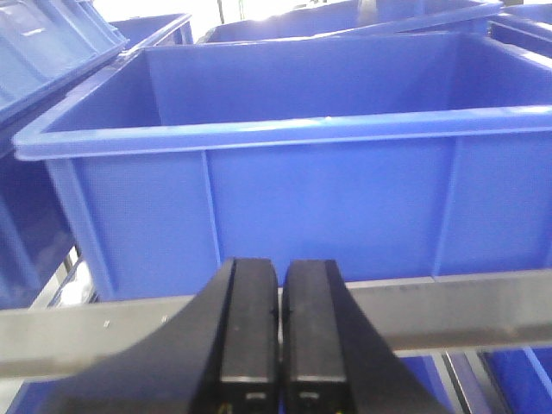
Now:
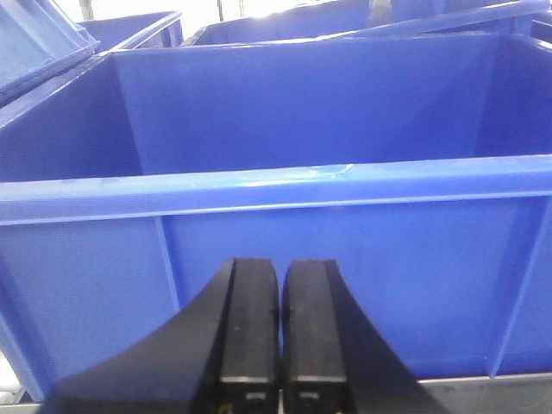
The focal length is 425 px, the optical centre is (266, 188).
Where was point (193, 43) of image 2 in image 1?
[206, 41]
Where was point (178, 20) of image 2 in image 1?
[188, 21]
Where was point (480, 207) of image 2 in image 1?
[417, 146]
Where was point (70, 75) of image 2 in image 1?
[117, 64]
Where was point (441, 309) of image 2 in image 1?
[395, 224]
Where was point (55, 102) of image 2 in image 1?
[110, 84]
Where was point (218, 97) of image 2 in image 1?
[230, 85]
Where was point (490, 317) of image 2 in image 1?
[431, 231]
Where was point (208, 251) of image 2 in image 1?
[234, 178]
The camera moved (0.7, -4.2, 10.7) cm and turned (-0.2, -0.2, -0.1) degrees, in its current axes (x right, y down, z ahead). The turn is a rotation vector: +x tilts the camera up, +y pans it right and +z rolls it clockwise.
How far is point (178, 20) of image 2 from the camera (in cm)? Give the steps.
Match in image 1: (188, 21)
Lens distortion: small
Without the rotation = (188, 21) rotated by (0.2, 0.2, 0.1) degrees = (190, 19)
Shift in x = 190 - 178 = 12 px
Pixels from centre = 190 - 266 = -76 px
Depth = (focal length * move right - pixels from centre * move ahead) / shift = (425 * 0.7 - (-76) * 10.7) / 12 = (297.5 - (-813.2)) / 12 = 1110.7 / 12 = 92.6 cm
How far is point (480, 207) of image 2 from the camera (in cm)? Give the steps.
Match in image 1: (417, 146)
Lens distortion: small
Without the rotation = (417, 146) rotated by (0.2, 0.2, 0.1) degrees = (419, 145)
Shift in y = 145 - 207 = -62 px
Pixels from centre = 145 - 188 = -43 px
Depth = (focal length * move down - pixels from centre * move ahead) / shift = (425 * (-4.2) - (-43) * 10.7) / (-62) = (-1785 - (-460.1)) / (-62) = -1324.9 / (-62) = 21.4 cm
